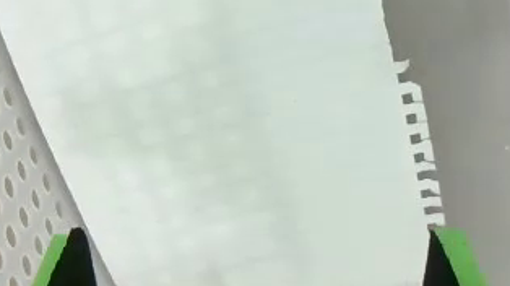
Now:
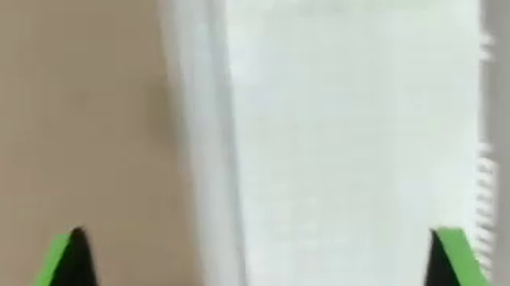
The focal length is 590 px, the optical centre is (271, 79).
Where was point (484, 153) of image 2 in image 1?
[406, 75]
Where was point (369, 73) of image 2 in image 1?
out of view
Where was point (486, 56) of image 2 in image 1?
out of view
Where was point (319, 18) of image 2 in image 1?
out of view
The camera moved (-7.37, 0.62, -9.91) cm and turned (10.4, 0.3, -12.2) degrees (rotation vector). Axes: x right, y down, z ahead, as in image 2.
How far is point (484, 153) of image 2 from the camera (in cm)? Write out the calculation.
Match in image 1: (406, 75)
Lens distortion: too large to triangulate
Estimated depth ≈ 30.9 cm
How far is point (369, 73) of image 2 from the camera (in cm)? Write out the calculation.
Match in image 1: out of view, so can't triangulate
Estimated depth ≈ 30.1 cm
